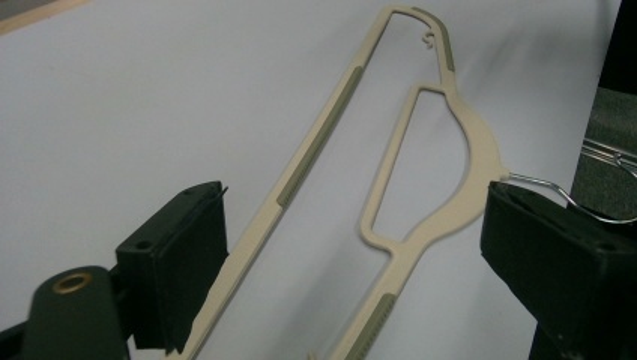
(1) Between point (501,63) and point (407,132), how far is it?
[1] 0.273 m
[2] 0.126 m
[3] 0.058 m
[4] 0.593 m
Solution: 2
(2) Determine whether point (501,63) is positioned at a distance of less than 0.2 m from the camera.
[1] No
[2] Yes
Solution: 1
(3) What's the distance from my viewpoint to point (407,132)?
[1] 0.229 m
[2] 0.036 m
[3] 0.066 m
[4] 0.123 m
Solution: 1
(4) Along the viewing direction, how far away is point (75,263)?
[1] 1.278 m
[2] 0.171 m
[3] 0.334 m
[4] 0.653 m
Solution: 2
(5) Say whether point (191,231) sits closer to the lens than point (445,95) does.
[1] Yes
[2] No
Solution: 1
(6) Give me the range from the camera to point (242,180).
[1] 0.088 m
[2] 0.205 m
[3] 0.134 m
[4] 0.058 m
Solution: 2
